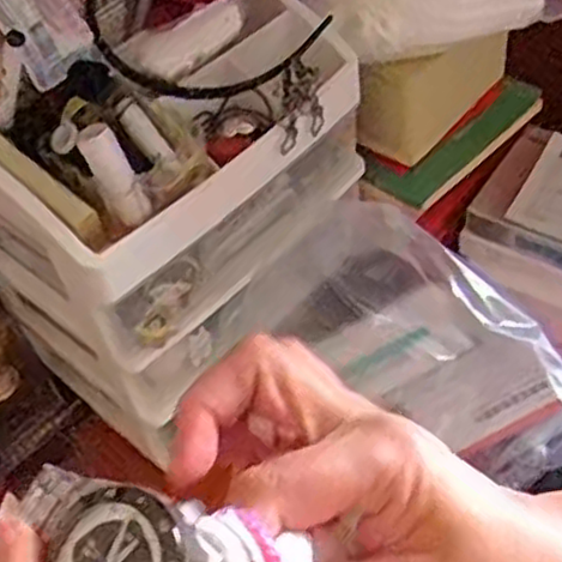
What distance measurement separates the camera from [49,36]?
0.495 m

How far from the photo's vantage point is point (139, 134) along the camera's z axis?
490mm

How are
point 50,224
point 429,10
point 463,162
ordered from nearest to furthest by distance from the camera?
1. point 50,224
2. point 429,10
3. point 463,162

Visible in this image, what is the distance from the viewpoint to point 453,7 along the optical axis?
552 mm

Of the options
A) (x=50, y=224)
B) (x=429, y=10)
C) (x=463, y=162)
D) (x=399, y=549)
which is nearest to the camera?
(x=399, y=549)

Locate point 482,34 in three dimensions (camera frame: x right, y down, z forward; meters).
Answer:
(0.139, -0.170, 0.556)

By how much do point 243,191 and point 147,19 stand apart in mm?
140

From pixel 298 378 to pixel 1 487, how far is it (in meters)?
0.437

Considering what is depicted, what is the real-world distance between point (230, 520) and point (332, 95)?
403mm

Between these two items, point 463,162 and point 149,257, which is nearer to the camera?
point 149,257

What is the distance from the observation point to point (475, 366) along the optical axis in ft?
1.830

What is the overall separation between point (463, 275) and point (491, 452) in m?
0.147

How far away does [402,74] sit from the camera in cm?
58.6

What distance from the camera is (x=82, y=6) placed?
1.645ft

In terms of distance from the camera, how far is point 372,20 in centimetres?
54.0

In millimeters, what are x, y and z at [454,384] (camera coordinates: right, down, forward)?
(121, 71, 568)

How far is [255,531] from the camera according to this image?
8.06 inches

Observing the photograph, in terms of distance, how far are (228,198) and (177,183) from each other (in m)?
0.037

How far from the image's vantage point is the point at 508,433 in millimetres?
568

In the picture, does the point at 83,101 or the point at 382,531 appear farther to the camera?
the point at 83,101

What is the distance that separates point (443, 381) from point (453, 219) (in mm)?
161

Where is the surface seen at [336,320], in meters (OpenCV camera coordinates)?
(0.038, 0.027, 0.560)
